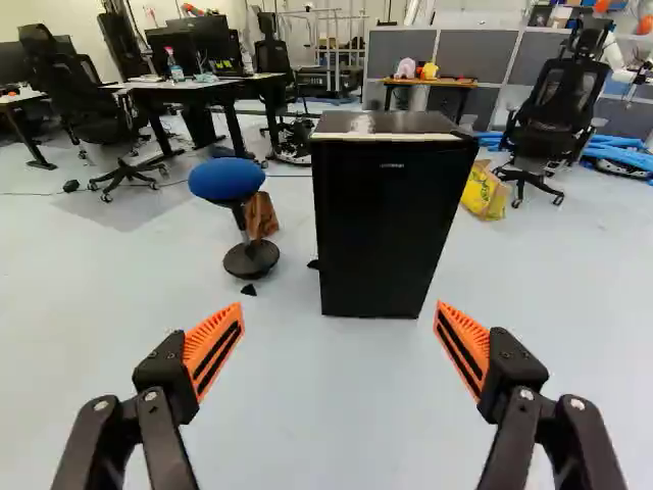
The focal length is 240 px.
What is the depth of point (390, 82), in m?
2.554
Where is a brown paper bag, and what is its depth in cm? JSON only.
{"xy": [261, 215], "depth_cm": 151.2}
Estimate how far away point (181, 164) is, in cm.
264.6
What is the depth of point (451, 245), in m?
1.545
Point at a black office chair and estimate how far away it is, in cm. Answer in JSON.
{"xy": [97, 118], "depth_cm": 179.7}
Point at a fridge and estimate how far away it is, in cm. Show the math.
Position in the image: (387, 226)
Edge pixels: (316, 212), (454, 215)
Size in pixels = √((454 − 316)² + (215 − 212)²) = 138 px
Physical size ≈ 43.8 cm
Depth = focal length × physical size / size in pixels = 240 × 43.8 / 138 = 76.2 cm
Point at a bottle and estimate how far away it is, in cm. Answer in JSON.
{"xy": [174, 70], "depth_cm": 170.0}
